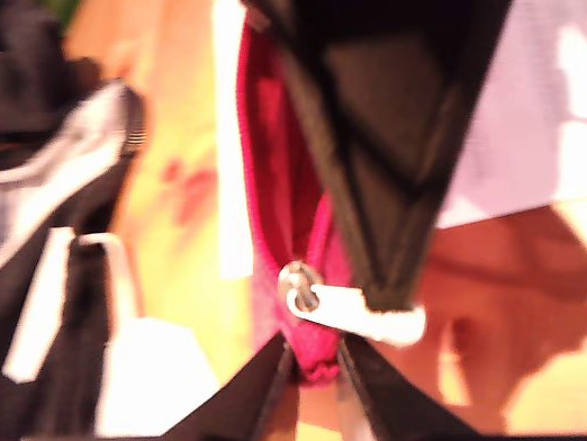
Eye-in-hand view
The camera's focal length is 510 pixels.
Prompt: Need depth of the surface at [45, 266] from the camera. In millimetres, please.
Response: It's about 351 mm away.

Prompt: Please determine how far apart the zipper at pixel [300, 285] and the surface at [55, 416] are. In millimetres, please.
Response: Around 237 mm.

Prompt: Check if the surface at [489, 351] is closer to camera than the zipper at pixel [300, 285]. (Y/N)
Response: N.

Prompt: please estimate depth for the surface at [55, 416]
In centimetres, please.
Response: Depth: 28.6 cm.

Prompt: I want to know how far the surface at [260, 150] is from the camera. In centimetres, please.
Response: 13.6 cm.

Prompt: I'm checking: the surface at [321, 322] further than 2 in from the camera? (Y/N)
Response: Y.

